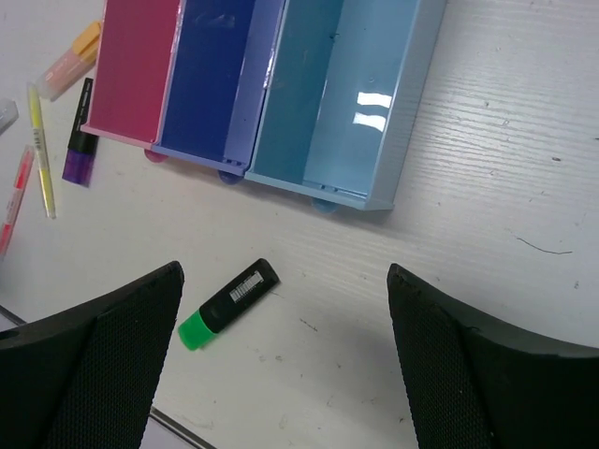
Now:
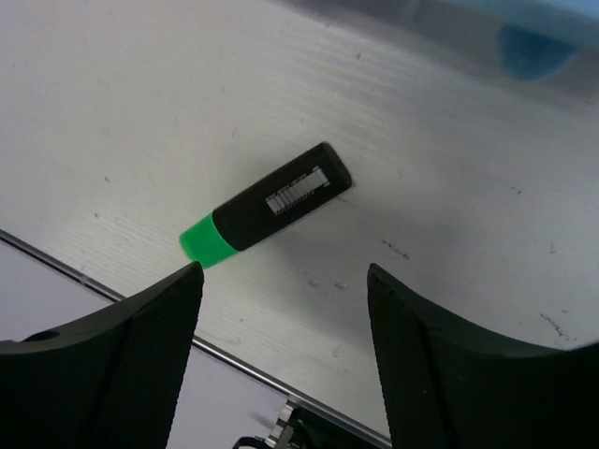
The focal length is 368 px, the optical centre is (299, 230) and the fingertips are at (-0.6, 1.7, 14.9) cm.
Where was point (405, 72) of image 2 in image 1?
[300, 220]
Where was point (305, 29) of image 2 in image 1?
[252, 203]
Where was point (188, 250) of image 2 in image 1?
[183, 337]
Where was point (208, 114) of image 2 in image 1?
[203, 249]
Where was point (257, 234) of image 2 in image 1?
[225, 318]
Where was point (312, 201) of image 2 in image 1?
[255, 292]
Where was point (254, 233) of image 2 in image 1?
[223, 318]
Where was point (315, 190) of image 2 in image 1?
[256, 284]
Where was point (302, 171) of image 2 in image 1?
[249, 273]
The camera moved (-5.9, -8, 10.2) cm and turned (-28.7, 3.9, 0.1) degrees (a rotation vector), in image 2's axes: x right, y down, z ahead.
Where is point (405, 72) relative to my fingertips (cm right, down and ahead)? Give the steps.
Same point in image 1: (300, 220)
Lens distortion: small
With the camera's turn undone = (300, 220) rotated by (28.7, -3.9, -0.1) degrees = (272, 15)
Parallax in x = 272 - 405 = -133 px
Pixels from centre = 272 - 299 = -27 px
Depth = (focal length * move right - pixels from centre * move ahead) / parallax = (368 * (-5.9) - (-27) * 10.2) / (-133) = (-2171.2 - (-275.4)) / (-133) = -1895.8 / (-133) = 14.3 cm
Right of the camera = (x - centre x) * depth / focal length = (405 - 299) * 14.3 / 368 = 4.1 cm
Down from the camera = (y - centre y) * depth / focal length = (72 - 230) * 14.3 / 368 = -6.1 cm
From the fingertips = (right, down, depth) - fingertips = (4.1, -6.1, 14.3) - (-0.6, 1.7, 14.9) = (4.7, -7.8, -0.6) cm
Between the fingers? no
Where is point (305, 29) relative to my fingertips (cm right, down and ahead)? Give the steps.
Same point in image 1: (252, 203)
Lens distortion: small
With the camera's turn undone = (252, 203) rotated by (28.7, -3.9, -0.1) degrees = (214, -10)
Parallax in x = 214 - 305 = -91 px
Pixels from centre = 214 - 299 = -85 px
Depth = (focal length * move right - pixels from centre * move ahead) / parallax = (368 * (-5.9) - (-85) * 10.2) / (-91) = (-2171.2 - (-867)) / (-91) = -1304.2 / (-91) = 14.3 cm
Right of the camera = (x - centre x) * depth / focal length = (305 - 299) * 14.3 / 368 = 0.2 cm
Down from the camera = (y - centre y) * depth / focal length = (29 - 230) * 14.3 / 368 = -7.8 cm
From the fingertips = (right, down, depth) - fingertips = (0.2, -7.8, 14.3) - (-0.6, 1.7, 14.9) = (0.8, -9.5, -0.6) cm
Between the fingers? no
